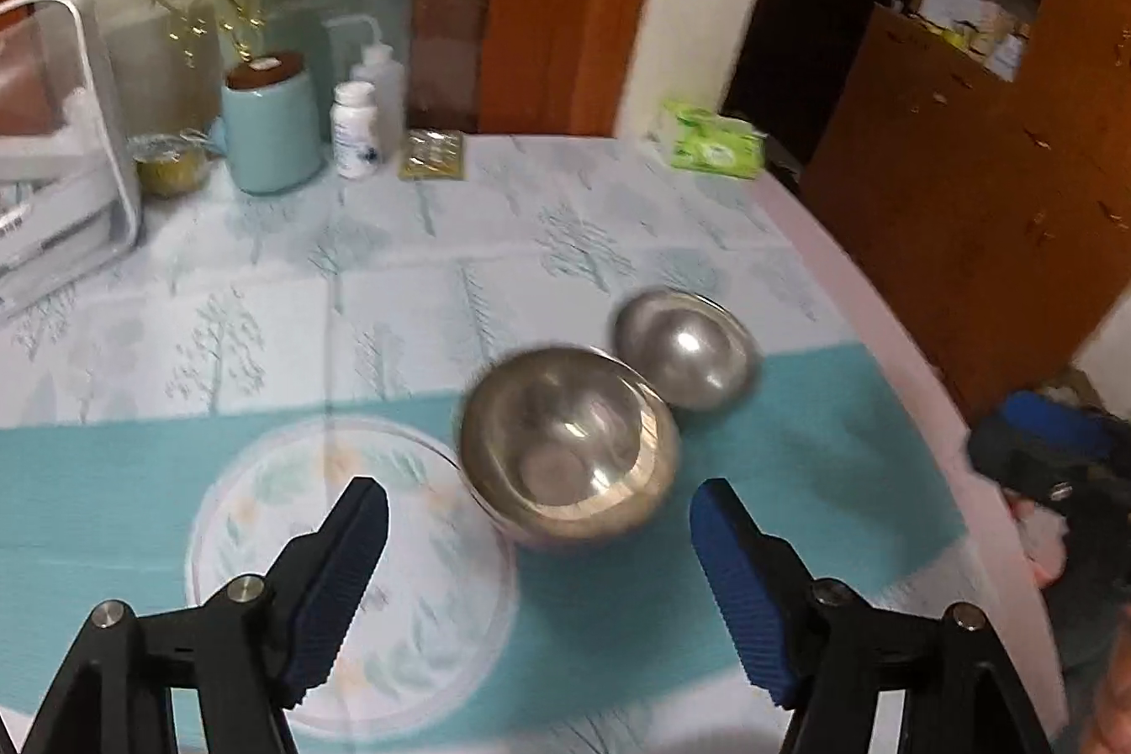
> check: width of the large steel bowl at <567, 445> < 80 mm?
No.
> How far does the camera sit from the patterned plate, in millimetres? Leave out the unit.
256
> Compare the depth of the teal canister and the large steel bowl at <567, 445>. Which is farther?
teal canister
